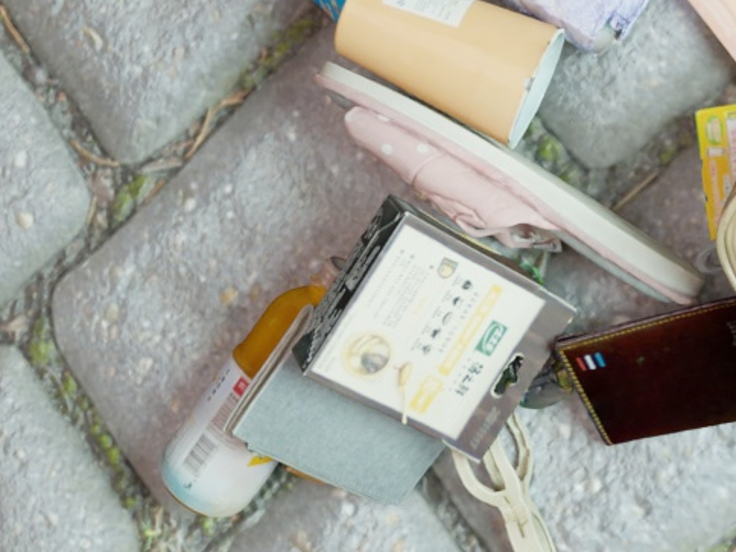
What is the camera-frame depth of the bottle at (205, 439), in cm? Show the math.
Edges: (325, 286), (177, 501)
True size parallel to the image plane ≈ 17.2 cm
Size in pixels = sqrt((325 - 177)^2 + (501 - 286)^2) = 261 px
Focal length ≈ 1400 px
Distance = focal length * true size / size in pixels = 1400 * 17.2 / 261 = 92.3 cm
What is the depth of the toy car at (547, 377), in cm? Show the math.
Edges: (531, 257), (534, 409)
True size parallel to the image plane ≈ 9.6 cm
Size in pixels = sqrt((534 - 531)^2 + (409 - 257)^2) = 152 px
Distance = focal length * true size / size in pixels = 1400 * 9.6 / 152 = 88.4 cm
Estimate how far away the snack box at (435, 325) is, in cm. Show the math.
Edges: (338, 279), (525, 390)
True size parallel to the image plane ≈ 13.0 cm
Size in pixels = sqrt((525 - 338)^2 + (390 - 279)^2) = 217 px
Distance = focal length * true size / size in pixels = 1400 * 13.0 / 217 = 83.9 cm
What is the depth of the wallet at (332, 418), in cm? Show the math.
Edges: (262, 368), (401, 500)
True size parallel to the image plane ≈ 12.2 cm
Size in pixels = sqrt((401 - 262)^2 + (500 - 368)^2) = 192 px
Distance = focal length * true size / size in pixels = 1400 * 12.2 / 192 = 89.0 cm
